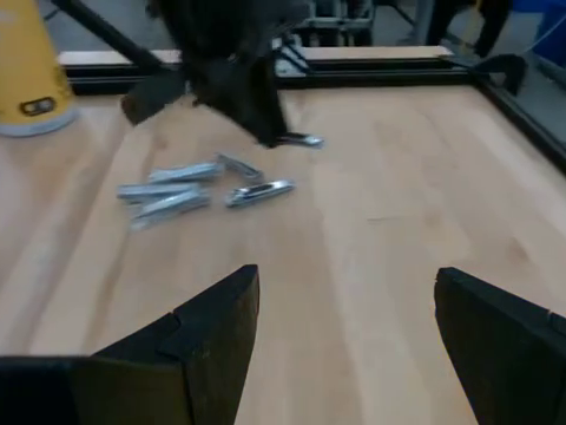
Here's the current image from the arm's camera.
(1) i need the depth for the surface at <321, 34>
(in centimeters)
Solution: About 207.8 cm from the camera.
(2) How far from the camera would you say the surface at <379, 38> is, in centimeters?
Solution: Roughly 302.7 cm.
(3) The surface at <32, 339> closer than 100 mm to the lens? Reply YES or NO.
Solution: NO.
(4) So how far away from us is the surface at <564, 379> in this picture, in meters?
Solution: I'd say 0.055 m.
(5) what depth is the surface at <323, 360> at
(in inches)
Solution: That's 10.9 in.
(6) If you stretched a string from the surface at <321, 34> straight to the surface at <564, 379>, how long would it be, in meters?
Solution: Roughly 2.263 m in a straight line.
